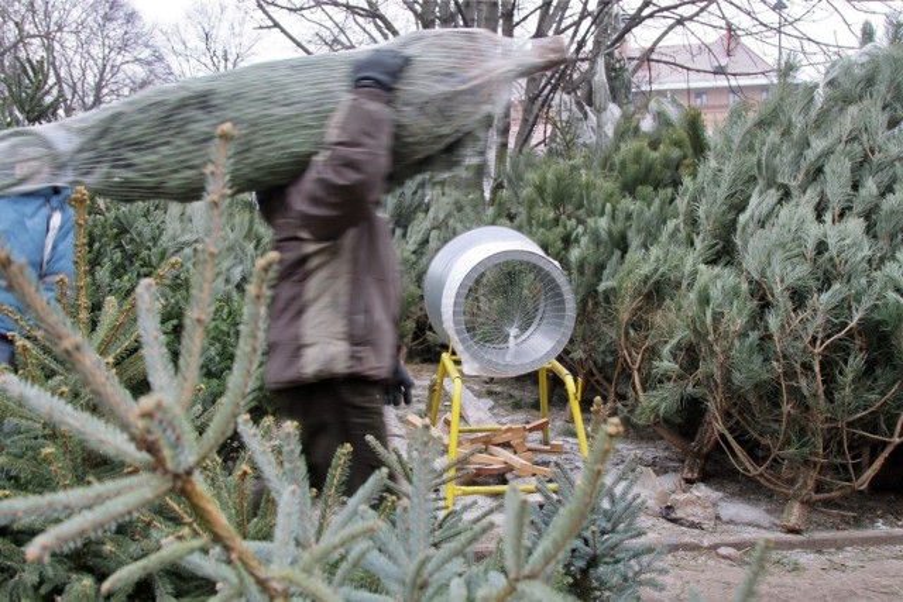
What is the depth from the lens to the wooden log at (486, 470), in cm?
519.7
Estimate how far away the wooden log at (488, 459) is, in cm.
531.2
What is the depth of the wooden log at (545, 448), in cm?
580.1
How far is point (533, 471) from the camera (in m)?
5.207
